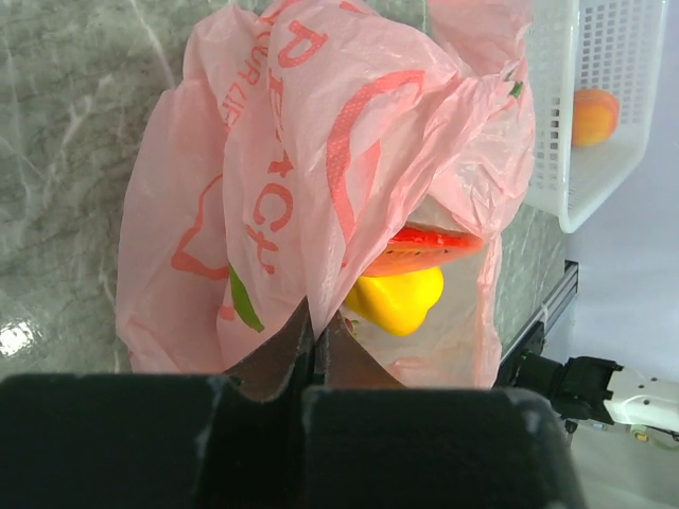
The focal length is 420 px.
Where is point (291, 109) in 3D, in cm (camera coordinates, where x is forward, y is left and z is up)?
(13.6, 1.5, 4.8)

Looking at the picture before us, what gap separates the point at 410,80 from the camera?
143mm

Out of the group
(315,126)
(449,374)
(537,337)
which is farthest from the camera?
(537,337)

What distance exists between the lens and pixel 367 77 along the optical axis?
13.8cm

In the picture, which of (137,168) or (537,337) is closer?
(137,168)

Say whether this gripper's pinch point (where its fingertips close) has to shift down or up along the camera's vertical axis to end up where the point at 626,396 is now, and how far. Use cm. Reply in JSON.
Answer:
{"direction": "down", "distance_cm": 16.3}

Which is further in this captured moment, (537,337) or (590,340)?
(590,340)

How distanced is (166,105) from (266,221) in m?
0.11

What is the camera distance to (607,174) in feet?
1.74

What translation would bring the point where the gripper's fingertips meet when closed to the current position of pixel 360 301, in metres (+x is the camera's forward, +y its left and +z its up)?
(0.162, -0.022, -0.016)

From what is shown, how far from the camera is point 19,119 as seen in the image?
185mm

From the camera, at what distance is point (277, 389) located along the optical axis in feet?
0.23

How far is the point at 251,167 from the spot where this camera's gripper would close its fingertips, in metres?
0.06

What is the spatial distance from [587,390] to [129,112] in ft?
2.08

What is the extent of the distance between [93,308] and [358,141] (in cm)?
17.6

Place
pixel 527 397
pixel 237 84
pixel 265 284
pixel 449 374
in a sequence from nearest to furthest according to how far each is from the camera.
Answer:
pixel 527 397
pixel 265 284
pixel 237 84
pixel 449 374

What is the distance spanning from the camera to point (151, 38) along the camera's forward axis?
215mm

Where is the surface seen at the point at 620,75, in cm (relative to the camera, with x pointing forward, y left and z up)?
(58.8, -40.4, 26.0)

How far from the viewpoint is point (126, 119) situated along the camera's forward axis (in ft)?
0.70

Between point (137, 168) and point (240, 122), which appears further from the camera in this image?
point (137, 168)

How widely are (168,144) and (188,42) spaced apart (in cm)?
5.4

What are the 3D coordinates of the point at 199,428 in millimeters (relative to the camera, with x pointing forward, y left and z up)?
(34, 11, -14)

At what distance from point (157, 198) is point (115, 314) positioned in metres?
0.07

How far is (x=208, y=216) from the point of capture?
0.23 m

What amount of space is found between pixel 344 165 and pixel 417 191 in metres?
0.03

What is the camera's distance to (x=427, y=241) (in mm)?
234

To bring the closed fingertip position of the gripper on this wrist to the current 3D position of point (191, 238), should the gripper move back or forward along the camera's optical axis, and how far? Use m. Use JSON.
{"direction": "forward", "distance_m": 0.078}
